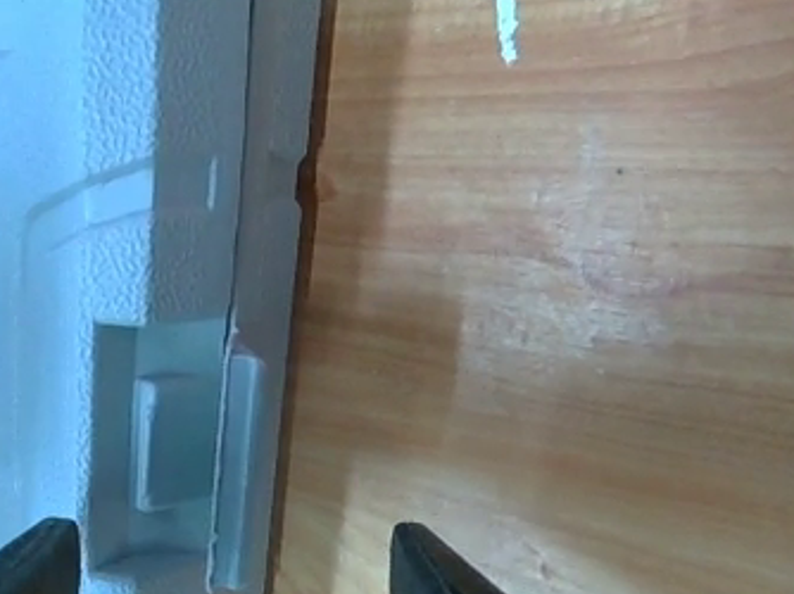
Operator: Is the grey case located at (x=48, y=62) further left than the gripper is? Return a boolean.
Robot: true
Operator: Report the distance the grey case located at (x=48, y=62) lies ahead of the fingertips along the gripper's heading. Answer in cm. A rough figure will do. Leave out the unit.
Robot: 5
